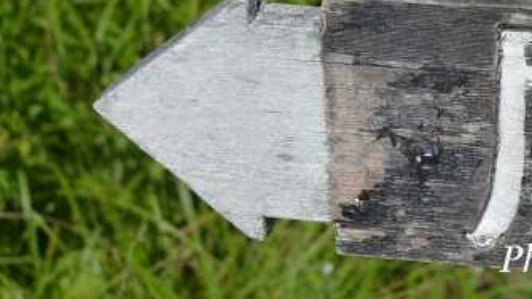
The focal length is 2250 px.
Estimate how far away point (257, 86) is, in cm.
129.5
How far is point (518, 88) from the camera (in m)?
1.265
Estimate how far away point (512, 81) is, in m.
1.264
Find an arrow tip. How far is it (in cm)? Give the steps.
Location: (195, 112)
Endpoints: (185, 29), (249, 236)
Size in the image = √((249 − 185)² + (236 − 29)²) = 217 px
True size ≈ 12.6 cm
Distance from the camera = focal length × true size / size in the image = 2250 × 12.6 / 217 = 130.6 cm
